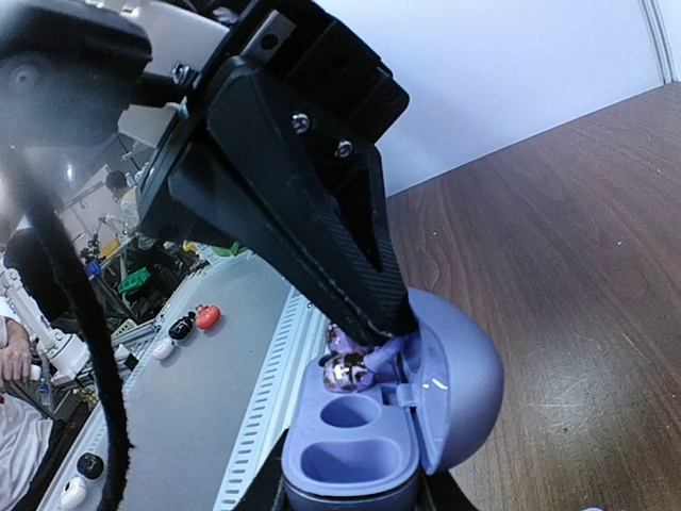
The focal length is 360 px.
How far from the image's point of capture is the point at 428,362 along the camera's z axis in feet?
0.240

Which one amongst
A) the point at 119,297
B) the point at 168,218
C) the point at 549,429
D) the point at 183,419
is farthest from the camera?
the point at 119,297

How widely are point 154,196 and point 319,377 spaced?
7.8 centimetres

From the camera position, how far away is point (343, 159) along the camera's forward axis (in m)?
0.120

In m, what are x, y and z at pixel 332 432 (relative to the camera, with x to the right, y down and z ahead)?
(-0.003, 0.036, 0.066)

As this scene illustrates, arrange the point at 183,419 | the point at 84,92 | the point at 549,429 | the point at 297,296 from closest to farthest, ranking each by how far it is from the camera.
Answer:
the point at 84,92, the point at 549,429, the point at 183,419, the point at 297,296

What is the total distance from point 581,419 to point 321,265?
21.7 cm

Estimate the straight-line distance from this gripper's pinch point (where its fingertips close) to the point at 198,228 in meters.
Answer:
0.095

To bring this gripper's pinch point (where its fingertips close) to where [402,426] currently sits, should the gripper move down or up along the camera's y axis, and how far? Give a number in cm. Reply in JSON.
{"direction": "up", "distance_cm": 2.0}

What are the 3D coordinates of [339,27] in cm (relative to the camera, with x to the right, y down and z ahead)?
(-0.2, -8.0, 11.1)

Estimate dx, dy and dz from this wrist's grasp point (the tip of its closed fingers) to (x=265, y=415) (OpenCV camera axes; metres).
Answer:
(-0.084, 0.112, 0.248)

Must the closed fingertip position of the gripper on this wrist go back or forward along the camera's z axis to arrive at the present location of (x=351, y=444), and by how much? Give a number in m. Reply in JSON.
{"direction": "back", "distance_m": 0.029}

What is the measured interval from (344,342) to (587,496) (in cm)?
18.8

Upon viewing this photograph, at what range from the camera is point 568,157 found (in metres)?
0.450

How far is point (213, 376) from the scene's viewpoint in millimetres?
451

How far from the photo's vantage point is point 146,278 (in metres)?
2.834

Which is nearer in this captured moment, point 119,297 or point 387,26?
point 387,26

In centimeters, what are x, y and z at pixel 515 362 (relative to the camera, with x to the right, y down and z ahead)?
(13.3, 8.6, 25.3)

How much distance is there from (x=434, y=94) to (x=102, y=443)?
836 millimetres

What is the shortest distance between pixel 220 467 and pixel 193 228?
29.2cm

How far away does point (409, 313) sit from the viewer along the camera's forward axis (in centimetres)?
8.7

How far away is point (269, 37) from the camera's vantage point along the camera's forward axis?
0.333 ft

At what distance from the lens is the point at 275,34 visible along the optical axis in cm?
10.2

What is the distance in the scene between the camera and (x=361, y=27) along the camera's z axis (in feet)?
1.841

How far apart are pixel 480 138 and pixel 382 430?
67.9cm

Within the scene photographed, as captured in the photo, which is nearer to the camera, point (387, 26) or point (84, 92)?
point (84, 92)

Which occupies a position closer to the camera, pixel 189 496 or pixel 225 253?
pixel 189 496
